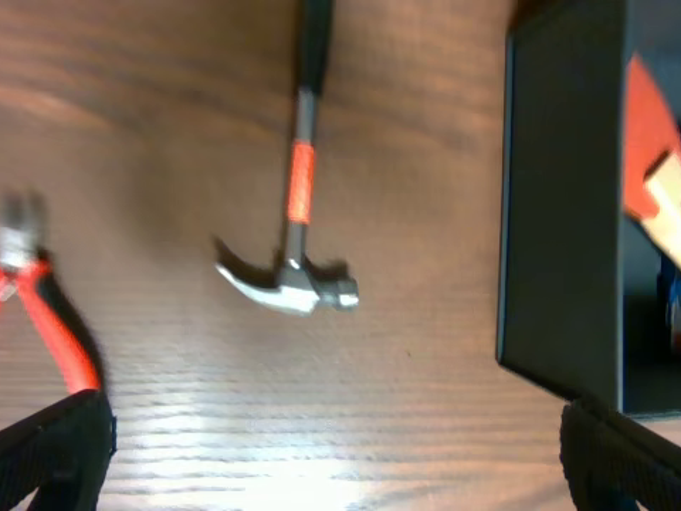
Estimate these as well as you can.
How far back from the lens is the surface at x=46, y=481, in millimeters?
76mm
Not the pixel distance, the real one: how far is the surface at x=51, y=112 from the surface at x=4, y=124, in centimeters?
1.9cm
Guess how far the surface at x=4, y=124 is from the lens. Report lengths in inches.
7.6in
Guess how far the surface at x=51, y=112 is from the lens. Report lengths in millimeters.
197mm
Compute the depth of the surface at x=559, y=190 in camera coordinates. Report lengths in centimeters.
20.2cm
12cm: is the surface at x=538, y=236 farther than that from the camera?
Yep
